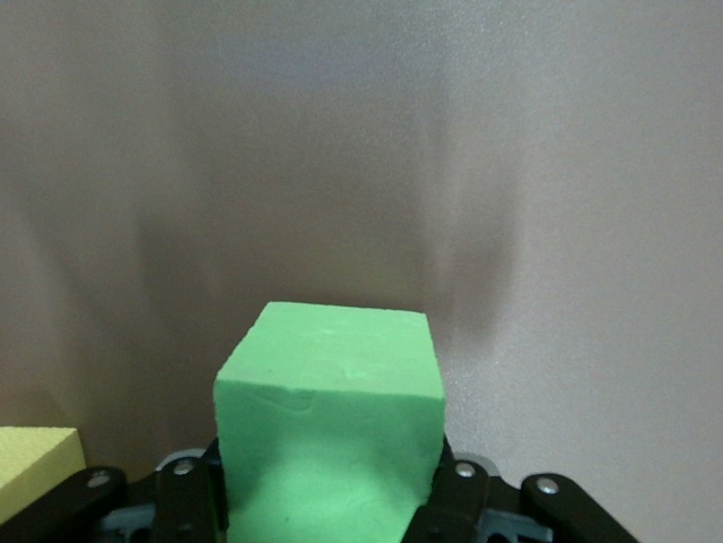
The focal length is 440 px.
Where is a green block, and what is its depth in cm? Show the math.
Pixel: (330, 393)
Endpoints: (217, 422), (443, 422)
Span in the image = 443 - 217 = 226 px
Real span: about 5.8 cm
Distance from the camera = focal length * real span / span in the image = 440 * 5.8 / 226 = 11.3 cm
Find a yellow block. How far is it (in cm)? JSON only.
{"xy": [38, 457], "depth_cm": 18.0}
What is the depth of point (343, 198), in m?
0.164
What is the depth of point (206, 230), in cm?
17.2
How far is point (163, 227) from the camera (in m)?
0.173
